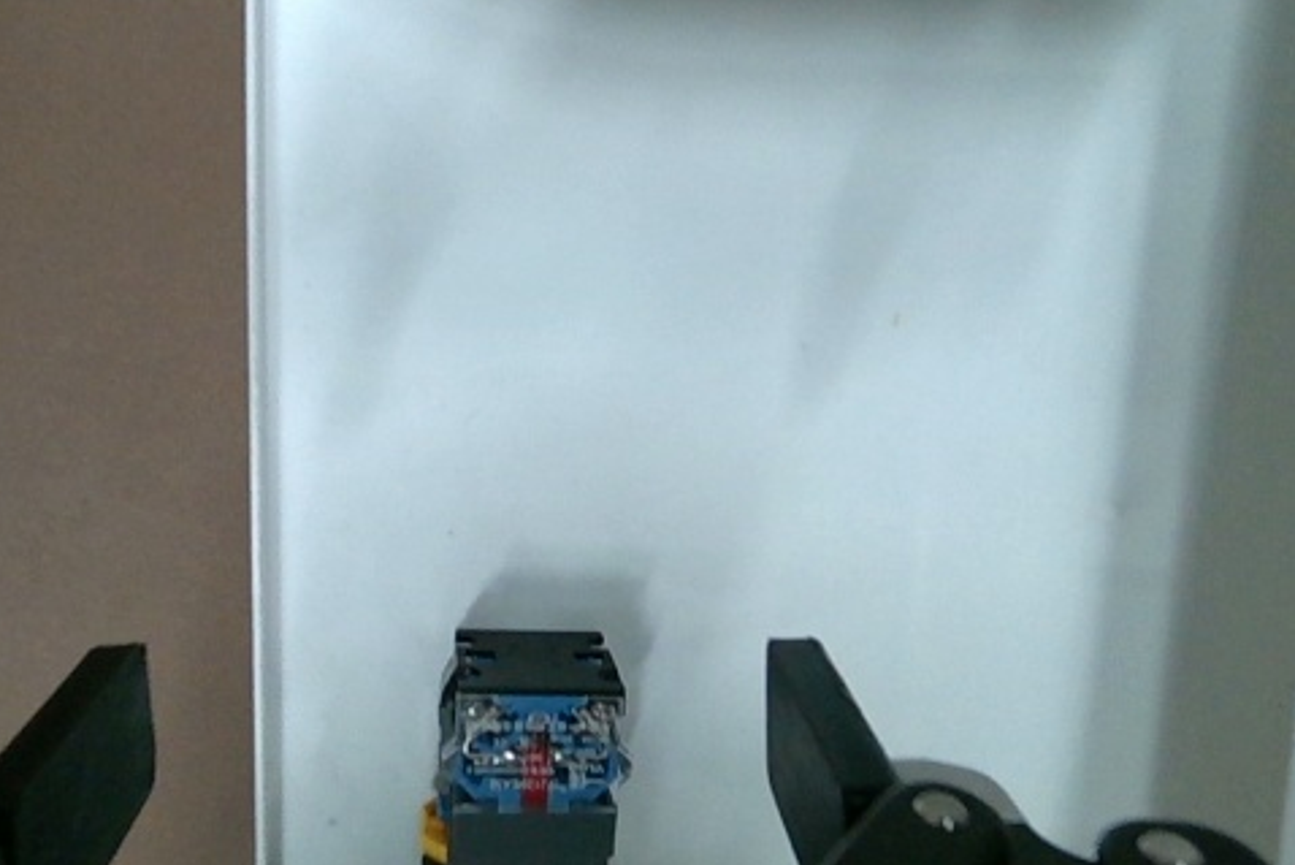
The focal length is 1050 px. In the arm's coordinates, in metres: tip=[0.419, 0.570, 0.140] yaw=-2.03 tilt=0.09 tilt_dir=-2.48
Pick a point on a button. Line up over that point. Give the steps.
Button: pixel (524, 752)
Spot straight below the gripper: (450, 510)
Error right in the picture ≈ 0.013 m
Error up in the picture ≈ -0.040 m
Picture right, in the arm's axes = (cos(yaw), sin(yaw)) = (cos(-2.03), sin(-2.03)) = (-0.443, -0.896)
Picture up, in the arm's axes = (-sin(yaw), cos(yaw)) = (0.896, -0.443)
Move = error right · picture right + error up · picture up = 0.013 · (-0.443, -0.896) + (-0.040) · (0.896, -0.443) = (-0.042, 0.006) m
New position = tip + move = (0.419, 0.570) + (-0.042, 0.006) = (0.377, 0.576) m
Distance to move = √((-0.042)² + 0.006²) = 0.042 m
Lined up to begin with (within 0.02 m)? 0.042 ≥ 0.02, so no
